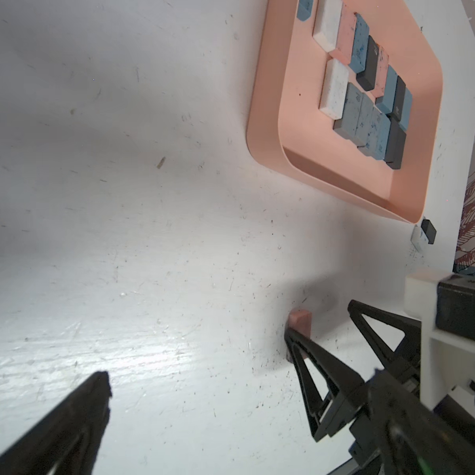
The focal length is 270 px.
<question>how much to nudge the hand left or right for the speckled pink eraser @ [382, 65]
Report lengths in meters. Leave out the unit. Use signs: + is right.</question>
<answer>0.17</answer>
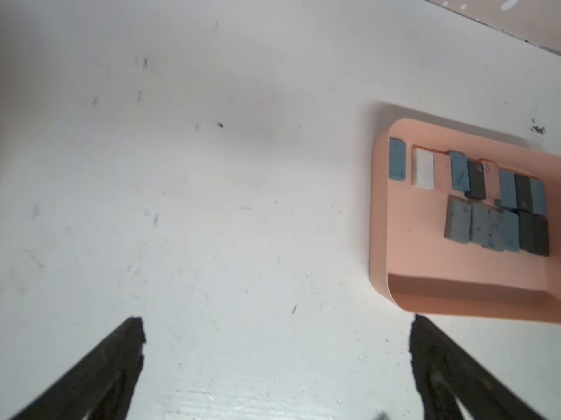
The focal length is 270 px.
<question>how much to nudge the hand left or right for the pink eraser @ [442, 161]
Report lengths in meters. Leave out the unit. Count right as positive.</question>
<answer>0.21</answer>
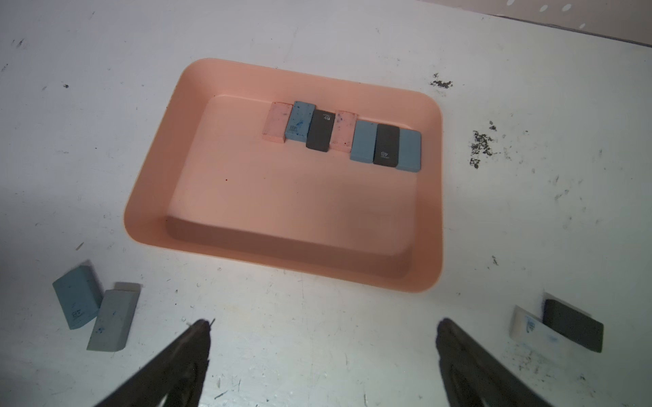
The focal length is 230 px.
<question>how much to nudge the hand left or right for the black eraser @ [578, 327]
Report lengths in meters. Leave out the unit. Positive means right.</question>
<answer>0.23</answer>
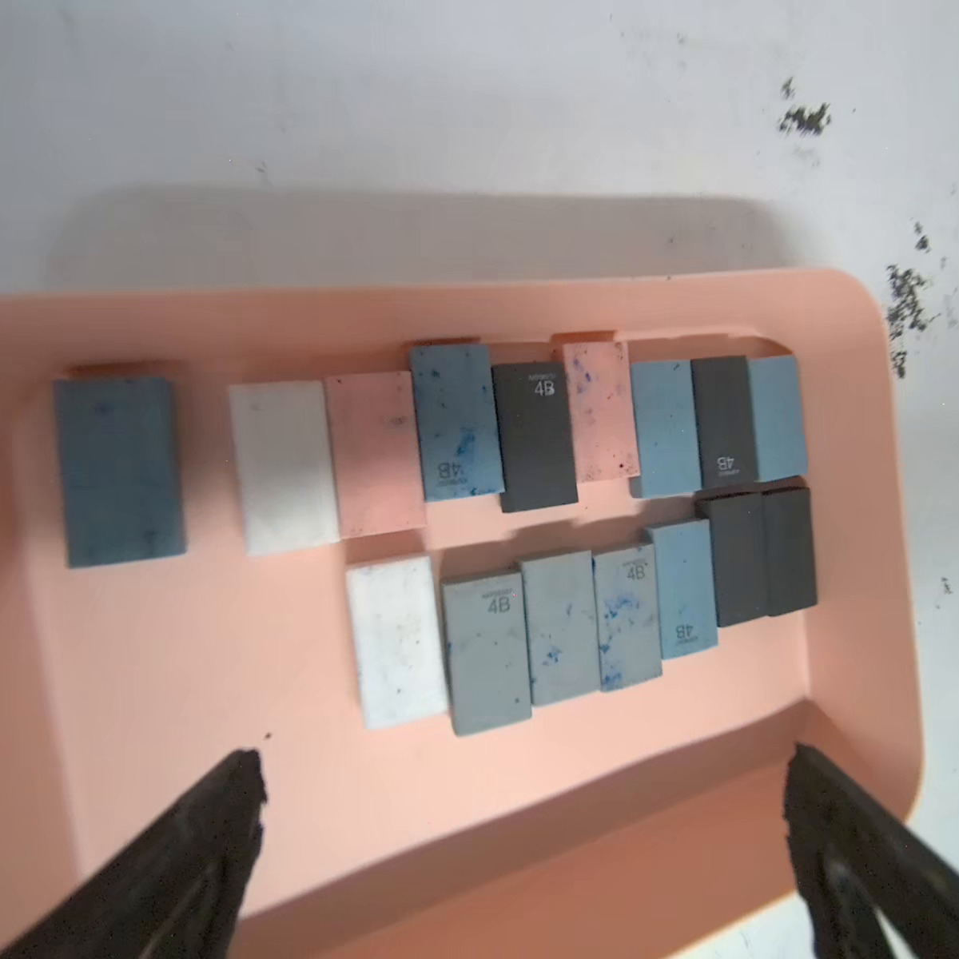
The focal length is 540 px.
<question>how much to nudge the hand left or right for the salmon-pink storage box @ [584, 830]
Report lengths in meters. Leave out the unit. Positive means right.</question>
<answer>0.02</answer>
